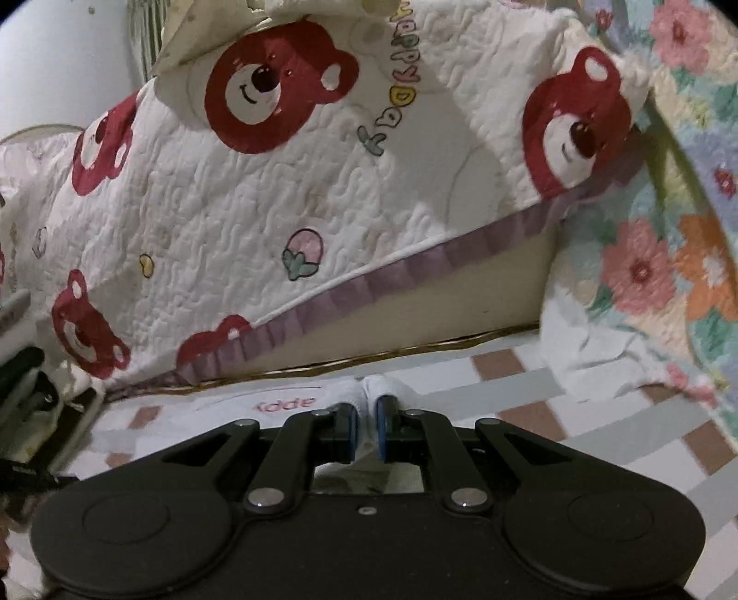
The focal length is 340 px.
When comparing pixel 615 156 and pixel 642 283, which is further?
pixel 642 283

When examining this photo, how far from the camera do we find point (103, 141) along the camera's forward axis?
1.397 ft

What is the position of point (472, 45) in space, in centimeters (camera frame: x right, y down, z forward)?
(15.0, -39.2, 35.3)

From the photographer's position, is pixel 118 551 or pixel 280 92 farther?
pixel 280 92

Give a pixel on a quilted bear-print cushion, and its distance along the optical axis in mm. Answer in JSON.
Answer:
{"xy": [277, 194], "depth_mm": 450}

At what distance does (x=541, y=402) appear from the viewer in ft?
1.223

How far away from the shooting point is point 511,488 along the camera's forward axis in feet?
0.202

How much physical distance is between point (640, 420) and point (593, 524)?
1.253ft

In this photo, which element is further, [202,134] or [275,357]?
[275,357]

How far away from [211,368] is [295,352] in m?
0.166

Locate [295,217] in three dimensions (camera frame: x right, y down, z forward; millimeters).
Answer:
(-101, -145, 465)

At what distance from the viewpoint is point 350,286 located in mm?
493

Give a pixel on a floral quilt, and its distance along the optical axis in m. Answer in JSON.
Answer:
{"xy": [646, 277], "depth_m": 0.412}

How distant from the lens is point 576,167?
36.6cm

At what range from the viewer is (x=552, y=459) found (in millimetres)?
69

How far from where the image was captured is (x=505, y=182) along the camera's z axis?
1.334 ft

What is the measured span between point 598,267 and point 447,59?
0.385 meters

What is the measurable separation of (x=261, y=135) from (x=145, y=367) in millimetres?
486

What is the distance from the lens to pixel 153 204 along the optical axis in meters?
0.451

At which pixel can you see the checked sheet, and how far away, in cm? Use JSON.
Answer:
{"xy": [531, 416], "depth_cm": 35.8}
